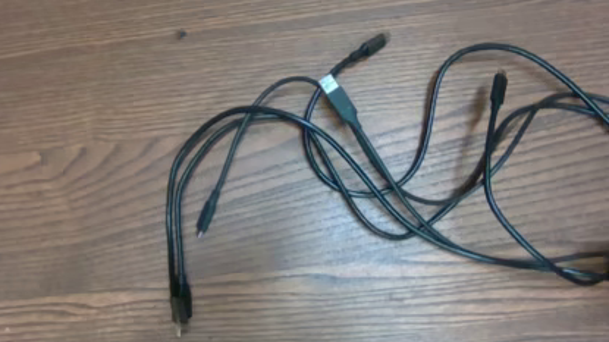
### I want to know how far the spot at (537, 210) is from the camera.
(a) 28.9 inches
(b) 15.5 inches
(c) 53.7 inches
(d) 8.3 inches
(b)

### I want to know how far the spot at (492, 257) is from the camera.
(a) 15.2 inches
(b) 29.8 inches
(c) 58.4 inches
(a)

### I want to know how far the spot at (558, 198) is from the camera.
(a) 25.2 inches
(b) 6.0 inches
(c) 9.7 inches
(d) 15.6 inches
(d)

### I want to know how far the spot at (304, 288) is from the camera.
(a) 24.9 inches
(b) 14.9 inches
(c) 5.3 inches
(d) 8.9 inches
(b)

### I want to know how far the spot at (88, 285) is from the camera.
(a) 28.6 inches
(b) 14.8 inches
(b)

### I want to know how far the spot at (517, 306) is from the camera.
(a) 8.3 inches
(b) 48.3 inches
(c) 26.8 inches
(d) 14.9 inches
(d)

